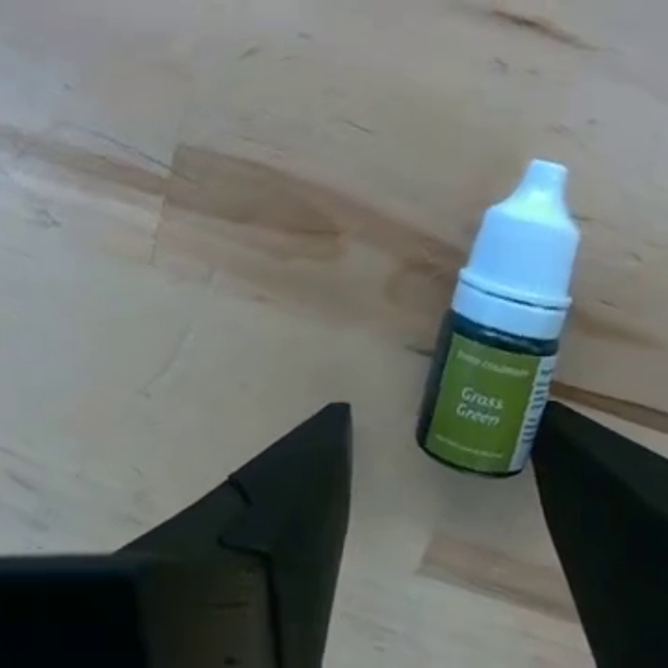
The in-plane displacement between the gripper axis and the small dropper bottle at (494, 362) amounts to 4 millimetres to the right and 20 millimetres up.
